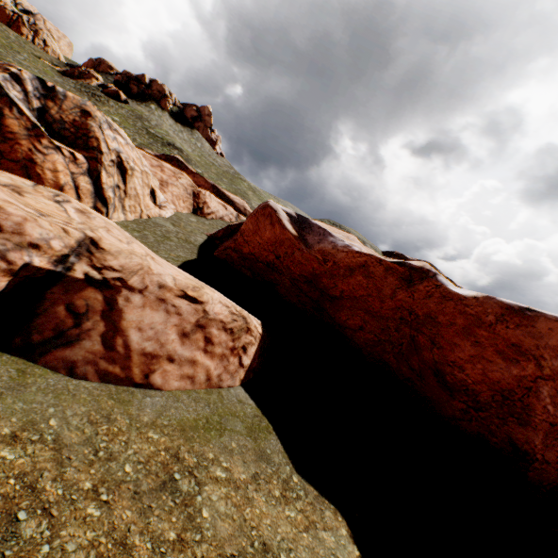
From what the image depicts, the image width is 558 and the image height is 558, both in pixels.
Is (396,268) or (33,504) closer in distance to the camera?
(33,504)

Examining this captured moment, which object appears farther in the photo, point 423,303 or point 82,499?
point 423,303

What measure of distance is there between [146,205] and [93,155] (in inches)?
215

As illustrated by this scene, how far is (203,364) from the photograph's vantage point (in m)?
11.0

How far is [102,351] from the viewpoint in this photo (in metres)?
9.29

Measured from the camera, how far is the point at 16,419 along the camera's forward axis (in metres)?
7.00

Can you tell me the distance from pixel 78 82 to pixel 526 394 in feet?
237

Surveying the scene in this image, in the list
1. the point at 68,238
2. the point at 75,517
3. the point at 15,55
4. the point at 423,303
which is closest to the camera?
the point at 75,517

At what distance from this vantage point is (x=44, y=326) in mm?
8794

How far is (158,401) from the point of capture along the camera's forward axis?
30.7 ft

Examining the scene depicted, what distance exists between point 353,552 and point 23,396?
941 centimetres

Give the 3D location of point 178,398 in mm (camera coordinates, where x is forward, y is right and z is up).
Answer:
(9805, -3255, -3884)

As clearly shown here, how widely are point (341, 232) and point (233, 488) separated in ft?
55.2

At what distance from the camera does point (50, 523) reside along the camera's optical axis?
5744mm

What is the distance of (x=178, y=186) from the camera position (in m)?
29.5

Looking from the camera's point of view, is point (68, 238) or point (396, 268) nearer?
point (68, 238)

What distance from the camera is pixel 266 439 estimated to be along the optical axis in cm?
987

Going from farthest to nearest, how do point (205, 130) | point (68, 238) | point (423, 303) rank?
1. point (205, 130)
2. point (423, 303)
3. point (68, 238)

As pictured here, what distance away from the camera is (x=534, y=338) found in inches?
489

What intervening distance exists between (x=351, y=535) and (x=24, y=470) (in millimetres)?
8175

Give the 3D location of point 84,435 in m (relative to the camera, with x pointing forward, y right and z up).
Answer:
(7.46, -4.79, -3.87)

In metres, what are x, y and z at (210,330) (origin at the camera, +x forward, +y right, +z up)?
(11.67, -2.62, -1.99)

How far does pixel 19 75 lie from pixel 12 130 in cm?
436
